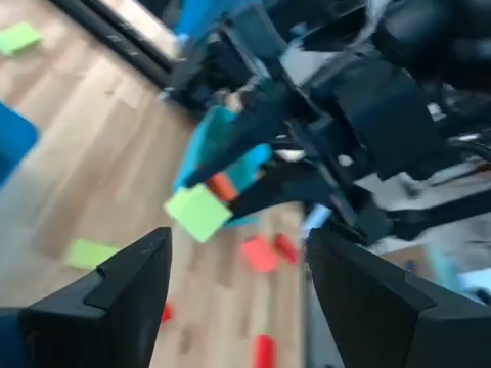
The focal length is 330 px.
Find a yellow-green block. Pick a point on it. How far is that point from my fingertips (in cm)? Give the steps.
Where the fingertips would meet: pixel (246, 244), depth ≈ 11.0 cm
Yellow-green block: pixel (194, 208), depth ≈ 17.7 cm
Ahead = object depth - fingertip depth = 17.7 - 11.0 = 6.7 cm
Right of the fingertips ≈ -2.1 cm
Down from the fingertips ≈ -0.8 cm
Distance = √(ahead² + right² + down²) = √(6.7² + (-2.1)² + (-0.8)²) = 7.1 cm
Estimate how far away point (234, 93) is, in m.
0.65
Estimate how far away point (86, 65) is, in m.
0.53
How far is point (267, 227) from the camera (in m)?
0.68
